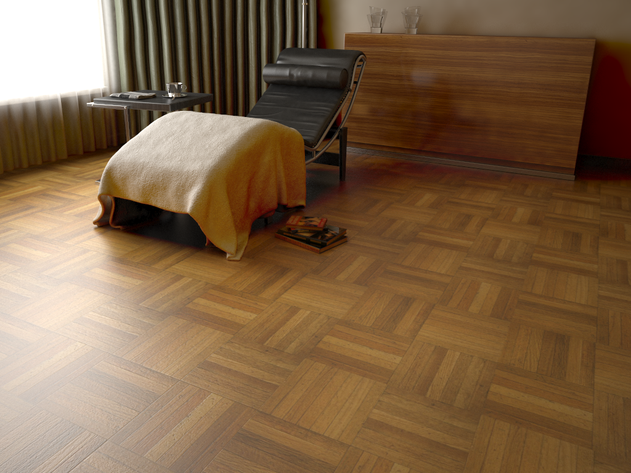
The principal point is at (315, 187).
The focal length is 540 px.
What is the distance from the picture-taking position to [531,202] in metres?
3.11

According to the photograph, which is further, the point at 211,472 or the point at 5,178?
the point at 5,178

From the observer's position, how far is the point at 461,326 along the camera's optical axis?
1824 millimetres

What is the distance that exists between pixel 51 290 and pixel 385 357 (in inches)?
49.4

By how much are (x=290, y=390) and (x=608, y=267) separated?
1.54m

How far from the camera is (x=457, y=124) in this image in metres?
3.82

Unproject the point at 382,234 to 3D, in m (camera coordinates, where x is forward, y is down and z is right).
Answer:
(2.60, 0.23, 0.32)

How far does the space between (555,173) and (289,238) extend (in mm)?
2078

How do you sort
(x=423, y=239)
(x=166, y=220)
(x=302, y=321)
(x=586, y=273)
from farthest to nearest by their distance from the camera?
1. (x=166, y=220)
2. (x=423, y=239)
3. (x=586, y=273)
4. (x=302, y=321)

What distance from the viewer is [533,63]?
3.50 metres

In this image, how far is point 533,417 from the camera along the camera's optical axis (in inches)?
55.4

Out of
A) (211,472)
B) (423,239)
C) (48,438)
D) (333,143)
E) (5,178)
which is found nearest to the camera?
(211,472)

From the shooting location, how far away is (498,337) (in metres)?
1.77

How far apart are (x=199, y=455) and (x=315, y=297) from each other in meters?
0.81

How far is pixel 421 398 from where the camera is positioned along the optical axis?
1472 mm

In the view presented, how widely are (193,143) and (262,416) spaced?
1397 millimetres

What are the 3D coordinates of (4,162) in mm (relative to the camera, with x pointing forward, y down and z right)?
(3413, -158, -1954)

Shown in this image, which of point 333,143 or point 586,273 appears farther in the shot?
point 333,143

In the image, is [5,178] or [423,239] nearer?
[423,239]

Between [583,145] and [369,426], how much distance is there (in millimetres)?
3215

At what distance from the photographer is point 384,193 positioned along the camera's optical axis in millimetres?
3234

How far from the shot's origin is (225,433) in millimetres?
1332

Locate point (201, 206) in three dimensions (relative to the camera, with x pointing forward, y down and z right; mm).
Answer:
(2247, 79, -472)
